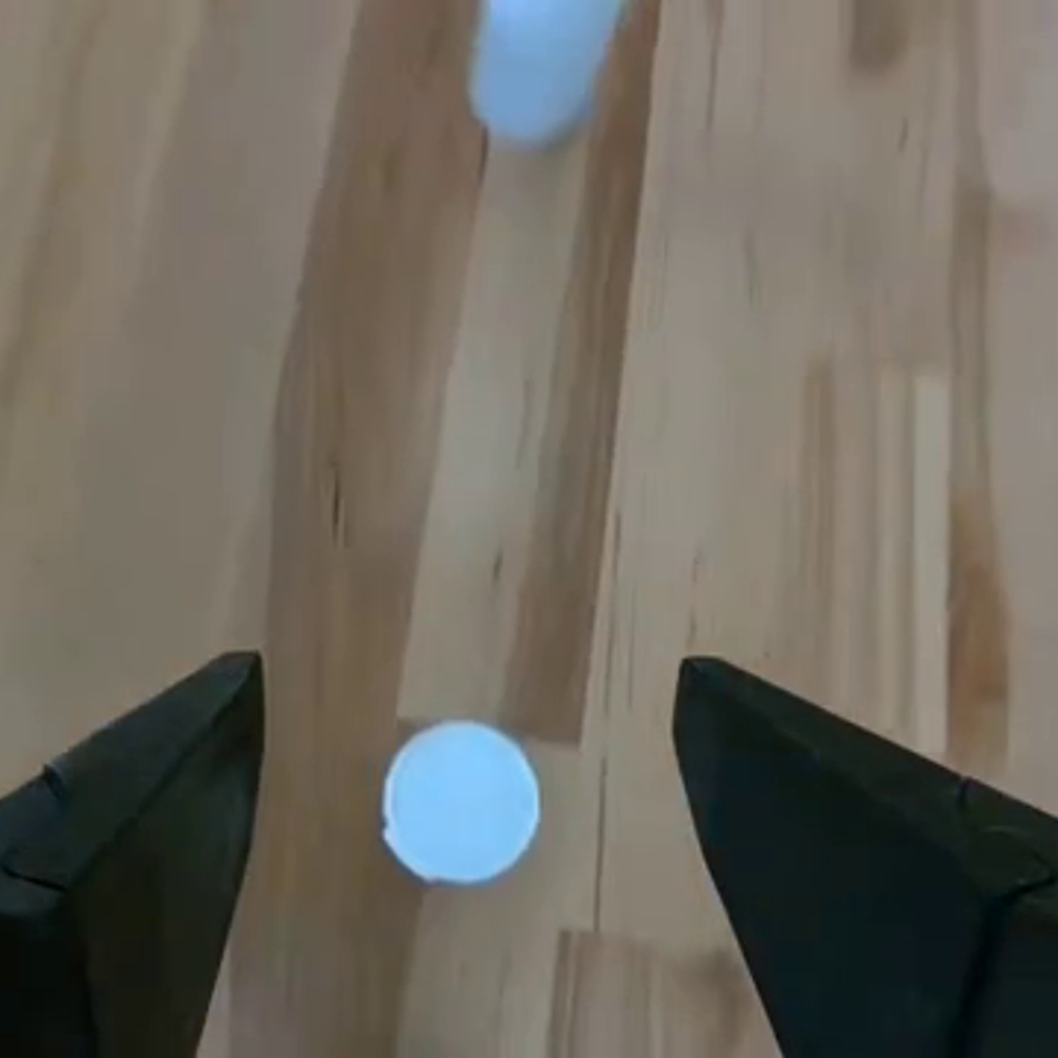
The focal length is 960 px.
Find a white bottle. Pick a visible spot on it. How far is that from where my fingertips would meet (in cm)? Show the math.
Where the fingertips would meet: at (491, 703), depth ≈ 11.0 cm
White bottle: at (530, 86), depth ≈ 24.4 cm
Ahead = object depth - fingertip depth = 24.4 - 11.0 = 13.4 cm
Right of the fingertips ≈ 2.3 cm
Down from the fingertips ≈ -13.5 cm
Straight-line distance = sqrt(ahead^2 + right^2 + down^2) = sqrt(13.4^2 + 2.3^2 + (-13.5)^2) = 19.2 cm
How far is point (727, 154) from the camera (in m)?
0.26
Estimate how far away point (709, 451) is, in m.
0.24
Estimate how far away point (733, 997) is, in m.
0.21
